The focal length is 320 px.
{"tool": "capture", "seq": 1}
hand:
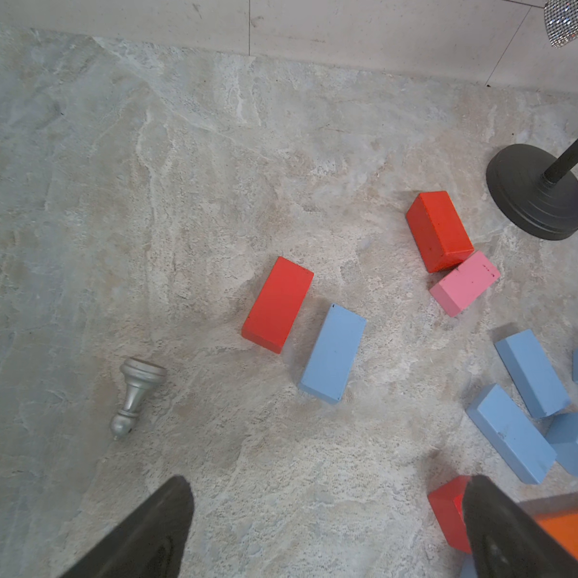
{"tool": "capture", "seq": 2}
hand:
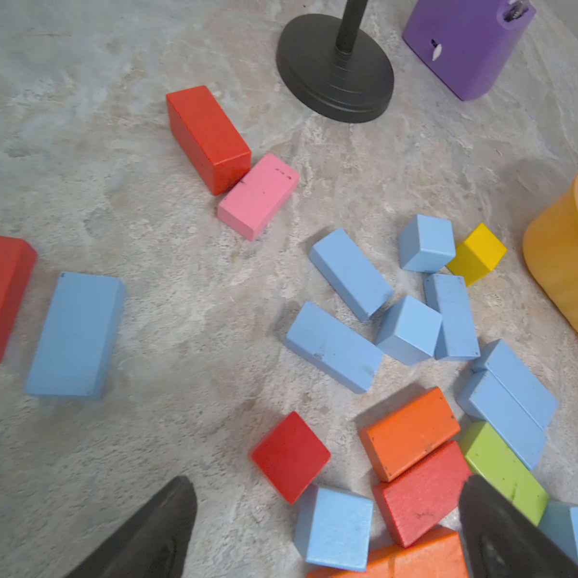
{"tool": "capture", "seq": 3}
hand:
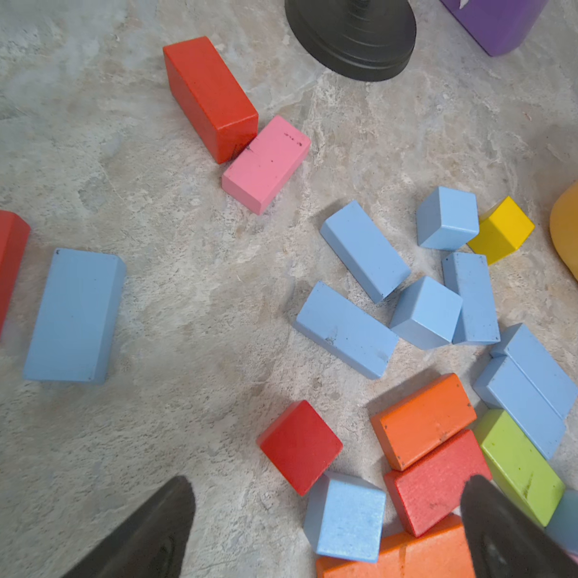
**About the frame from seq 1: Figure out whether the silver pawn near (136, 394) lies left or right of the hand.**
Left, no doubt.

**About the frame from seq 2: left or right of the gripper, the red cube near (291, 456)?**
Left, no doubt.

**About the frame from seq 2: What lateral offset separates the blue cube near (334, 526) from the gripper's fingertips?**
Roughly 0.002 m right for the blue cube near (334, 526).

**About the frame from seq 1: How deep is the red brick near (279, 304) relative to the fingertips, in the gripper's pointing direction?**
About 0.131 m along the axis.

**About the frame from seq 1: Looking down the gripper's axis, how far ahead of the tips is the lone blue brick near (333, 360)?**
0.110 m in the pointing direction.

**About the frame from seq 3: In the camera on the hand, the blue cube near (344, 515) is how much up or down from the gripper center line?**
Approximately 0.060 m down.

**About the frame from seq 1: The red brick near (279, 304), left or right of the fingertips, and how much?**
0.034 m left.

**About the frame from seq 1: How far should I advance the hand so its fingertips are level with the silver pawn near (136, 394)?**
Estimated 0.076 m.

